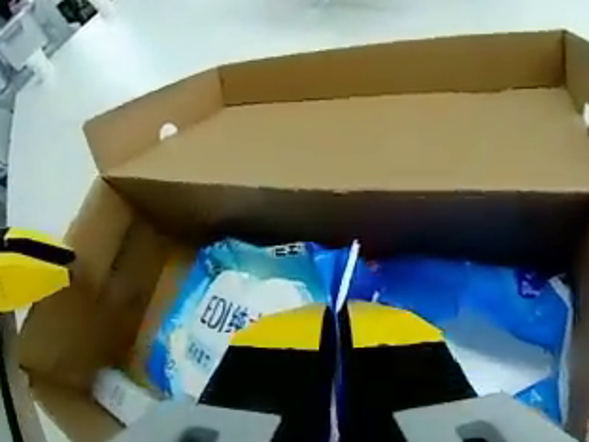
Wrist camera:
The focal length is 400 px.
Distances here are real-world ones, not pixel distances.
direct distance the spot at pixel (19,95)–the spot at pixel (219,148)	126.4 centimetres
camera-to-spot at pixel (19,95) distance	107.4 centimetres
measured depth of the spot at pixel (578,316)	11.7 centimetres
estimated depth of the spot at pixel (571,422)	10.1 centimetres
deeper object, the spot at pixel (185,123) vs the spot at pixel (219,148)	the spot at pixel (185,123)
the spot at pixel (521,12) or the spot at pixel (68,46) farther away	the spot at pixel (68,46)
